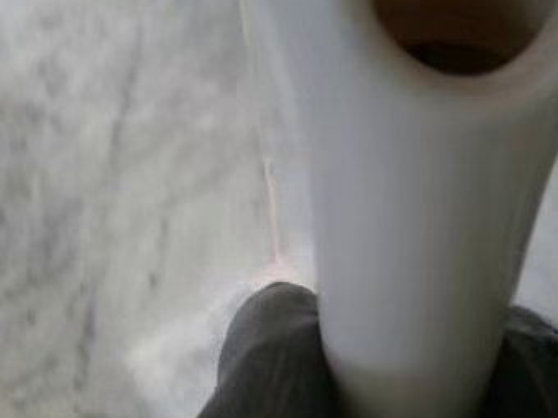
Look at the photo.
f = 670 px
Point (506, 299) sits 2.7 in from the camera.
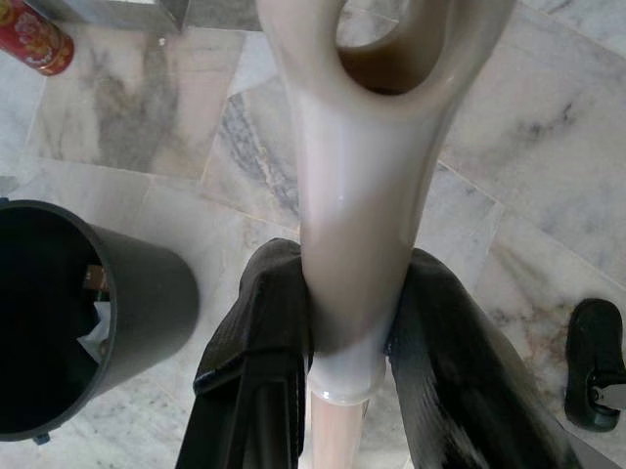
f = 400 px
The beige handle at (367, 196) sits 2.4 in from the camera.
